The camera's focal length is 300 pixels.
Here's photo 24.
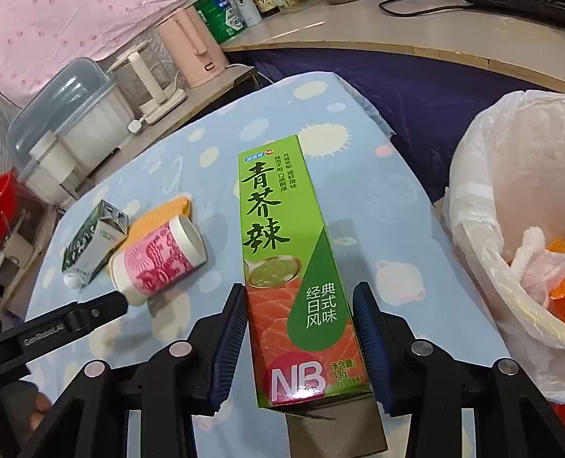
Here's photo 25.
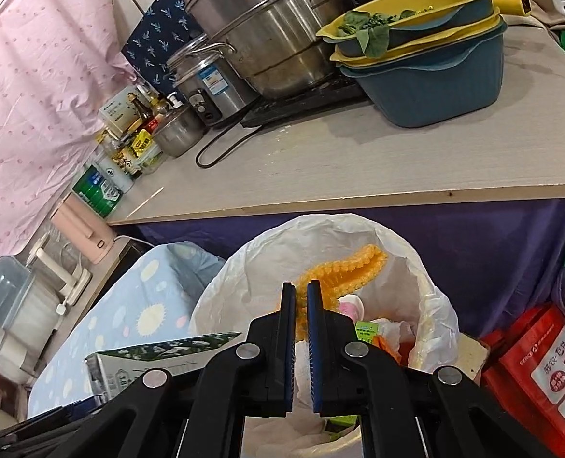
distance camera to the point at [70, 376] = 45.4 cm
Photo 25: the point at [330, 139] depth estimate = 42.0 cm
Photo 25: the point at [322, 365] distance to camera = 7.5 cm
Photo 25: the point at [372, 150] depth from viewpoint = 34.1 cm
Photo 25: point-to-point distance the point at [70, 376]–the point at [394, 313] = 63.5 cm
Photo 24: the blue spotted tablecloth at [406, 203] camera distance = 23.7 cm
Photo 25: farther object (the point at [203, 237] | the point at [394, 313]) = the point at [203, 237]
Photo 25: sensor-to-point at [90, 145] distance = 107.0 cm
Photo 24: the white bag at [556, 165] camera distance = 22.4 cm
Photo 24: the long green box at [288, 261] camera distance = 12.2 cm
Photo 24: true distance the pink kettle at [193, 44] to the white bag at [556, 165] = 85.9 cm
